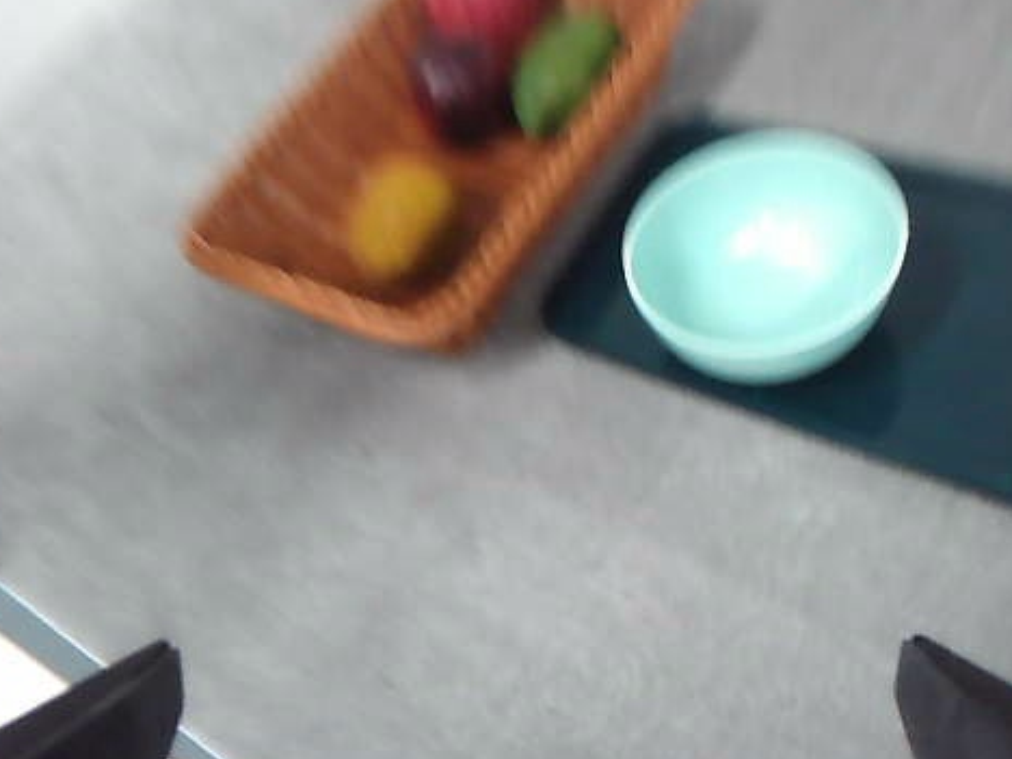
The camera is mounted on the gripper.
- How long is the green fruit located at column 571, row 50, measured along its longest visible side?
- Around 0.07 m
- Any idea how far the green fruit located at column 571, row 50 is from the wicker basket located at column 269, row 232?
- Around 0.20 m
